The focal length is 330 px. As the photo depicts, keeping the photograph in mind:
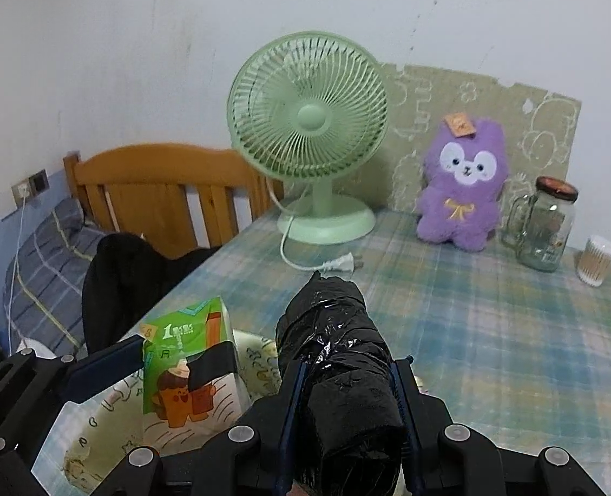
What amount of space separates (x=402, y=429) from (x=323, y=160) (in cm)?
40.8

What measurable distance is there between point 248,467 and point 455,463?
0.050m

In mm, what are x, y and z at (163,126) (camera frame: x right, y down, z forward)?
(-377, -323, 784)

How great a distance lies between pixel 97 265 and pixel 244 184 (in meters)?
0.440

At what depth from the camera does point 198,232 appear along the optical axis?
908 millimetres

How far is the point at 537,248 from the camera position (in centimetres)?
42.4

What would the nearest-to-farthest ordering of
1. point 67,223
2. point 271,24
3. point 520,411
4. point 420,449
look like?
point 420,449 < point 520,411 < point 271,24 < point 67,223

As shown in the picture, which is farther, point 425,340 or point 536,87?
point 536,87

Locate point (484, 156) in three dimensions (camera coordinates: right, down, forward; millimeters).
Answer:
(274, -152, 458)

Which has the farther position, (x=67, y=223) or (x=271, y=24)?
(x=67, y=223)

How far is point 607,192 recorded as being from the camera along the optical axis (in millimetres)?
415

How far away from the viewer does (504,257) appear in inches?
18.75

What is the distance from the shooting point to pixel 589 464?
17.0 centimetres

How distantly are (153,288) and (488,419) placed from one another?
0.811m

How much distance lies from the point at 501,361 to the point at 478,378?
0.042m

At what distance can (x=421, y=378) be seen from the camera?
0.299 m

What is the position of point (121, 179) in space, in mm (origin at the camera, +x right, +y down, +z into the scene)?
(-587, -230, 931)

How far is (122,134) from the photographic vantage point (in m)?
0.869

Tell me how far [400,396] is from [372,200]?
0.595 m

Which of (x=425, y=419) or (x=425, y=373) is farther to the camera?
(x=425, y=373)

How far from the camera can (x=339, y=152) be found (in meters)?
0.440

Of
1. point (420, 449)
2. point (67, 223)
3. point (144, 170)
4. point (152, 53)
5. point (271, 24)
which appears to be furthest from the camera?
point (67, 223)

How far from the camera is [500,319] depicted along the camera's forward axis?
357mm
